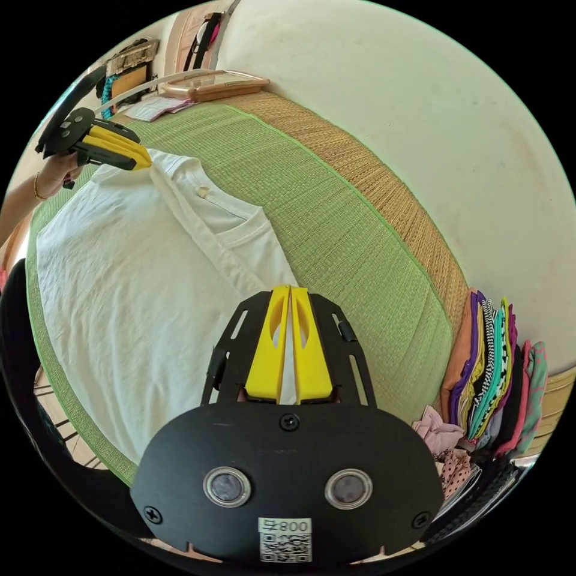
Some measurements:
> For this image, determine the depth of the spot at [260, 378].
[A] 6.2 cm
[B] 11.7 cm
A
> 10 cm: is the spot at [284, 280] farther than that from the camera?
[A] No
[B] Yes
B
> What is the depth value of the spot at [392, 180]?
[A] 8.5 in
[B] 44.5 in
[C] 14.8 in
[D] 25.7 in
C
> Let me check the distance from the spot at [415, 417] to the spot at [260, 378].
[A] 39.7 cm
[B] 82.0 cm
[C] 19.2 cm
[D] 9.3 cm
A
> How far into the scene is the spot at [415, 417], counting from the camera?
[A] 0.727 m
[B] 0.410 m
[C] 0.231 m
C
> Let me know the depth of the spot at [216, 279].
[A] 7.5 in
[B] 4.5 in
A
